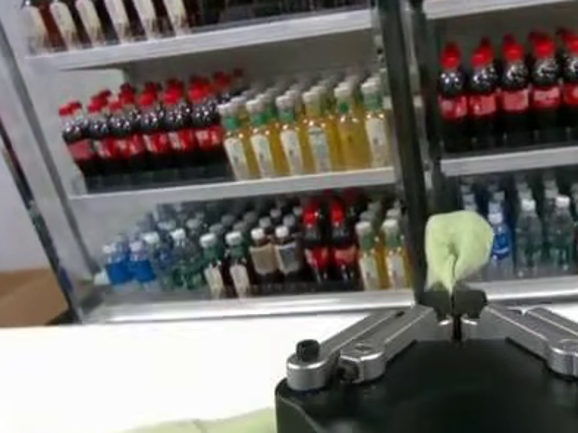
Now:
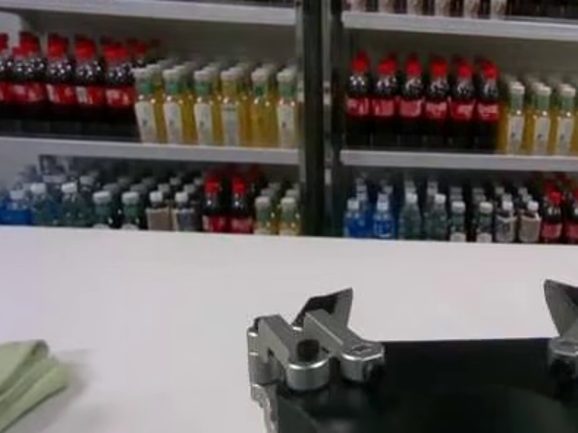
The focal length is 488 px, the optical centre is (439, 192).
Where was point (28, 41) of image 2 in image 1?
[126, 94]
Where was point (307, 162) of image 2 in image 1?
[405, 178]
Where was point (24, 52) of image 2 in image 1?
[121, 105]
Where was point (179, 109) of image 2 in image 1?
[267, 140]
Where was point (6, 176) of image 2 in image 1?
[127, 228]
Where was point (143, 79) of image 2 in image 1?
[228, 115]
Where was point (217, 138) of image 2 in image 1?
[309, 166]
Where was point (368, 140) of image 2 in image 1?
[470, 144]
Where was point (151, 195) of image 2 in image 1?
[253, 233]
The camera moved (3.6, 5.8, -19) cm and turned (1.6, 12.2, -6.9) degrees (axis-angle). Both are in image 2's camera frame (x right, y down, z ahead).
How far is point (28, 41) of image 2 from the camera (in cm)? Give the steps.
Match in image 1: (126, 94)
Lens distortion: small
Without the rotation = (126, 94) rotated by (-1.6, -12.2, 6.9) degrees = (-26, 41)
Shift in x = -26 - 28 = -54 px
Pixels from centre = -26 - 439 = -465 px
Depth = (focal length * move right - pixels from centre * move ahead) / shift = (488 * 3.6 - (-465) * (-19)) / (-54) = (1756.8 - 8835) / (-54) = -7078.2 / (-54) = 131.1 cm
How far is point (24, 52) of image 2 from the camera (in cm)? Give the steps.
Match in image 1: (121, 105)
Lens distortion: small
Without the rotation = (121, 105) rotated by (-1.6, -12.2, 6.9) degrees = (-35, 53)
Shift in x = -35 - 24 = -59 px
Pixels from centre = -35 - 439 = -474 px
Depth = (focal length * move right - pixels from centre * move ahead) / shift = (488 * 3.6 - (-474) * (-19)) / (-59) = (1756.8 - 9006) / (-59) = -7249.2 / (-59) = 122.9 cm
